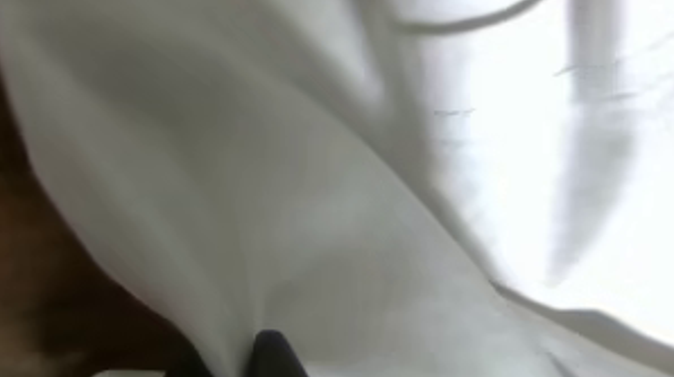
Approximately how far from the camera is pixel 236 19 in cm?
13.2

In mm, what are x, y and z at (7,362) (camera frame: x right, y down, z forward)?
(-60, 32, 131)

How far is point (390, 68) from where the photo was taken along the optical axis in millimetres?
142

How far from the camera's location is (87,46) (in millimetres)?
121

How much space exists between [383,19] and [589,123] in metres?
0.047

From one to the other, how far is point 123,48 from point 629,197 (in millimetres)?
104

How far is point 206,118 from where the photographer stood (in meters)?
0.128

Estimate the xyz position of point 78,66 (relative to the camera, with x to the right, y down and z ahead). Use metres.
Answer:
(-0.045, -0.021, 0.121)

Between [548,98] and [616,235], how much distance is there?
0.032m

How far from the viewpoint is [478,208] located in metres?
0.149

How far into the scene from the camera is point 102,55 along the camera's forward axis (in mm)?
122

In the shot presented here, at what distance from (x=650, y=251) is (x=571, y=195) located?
0.021 meters

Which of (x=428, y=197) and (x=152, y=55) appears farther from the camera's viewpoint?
(x=428, y=197)

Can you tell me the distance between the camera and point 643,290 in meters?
0.164

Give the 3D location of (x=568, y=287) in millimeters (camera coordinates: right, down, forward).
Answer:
(45, 19, 159)

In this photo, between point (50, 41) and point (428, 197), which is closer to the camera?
point (50, 41)

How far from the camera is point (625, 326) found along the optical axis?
0.165m

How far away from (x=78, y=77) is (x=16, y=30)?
0.014 m

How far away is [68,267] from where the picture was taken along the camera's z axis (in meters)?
0.132
